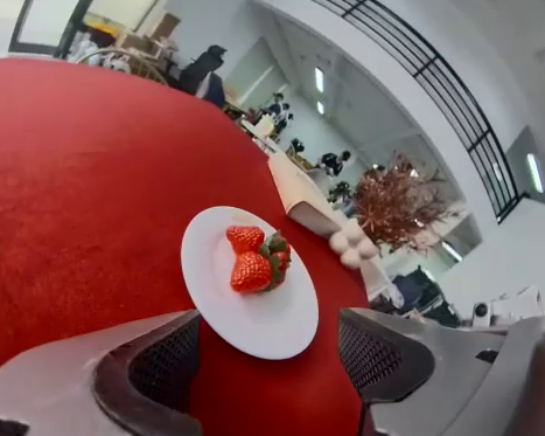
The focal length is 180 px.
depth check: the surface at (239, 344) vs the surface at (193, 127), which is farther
The surface at (193, 127).
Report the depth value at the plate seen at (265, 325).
About 0.128 metres.
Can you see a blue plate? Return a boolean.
False
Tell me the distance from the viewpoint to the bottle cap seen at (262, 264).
I can't spot any bottle cap.
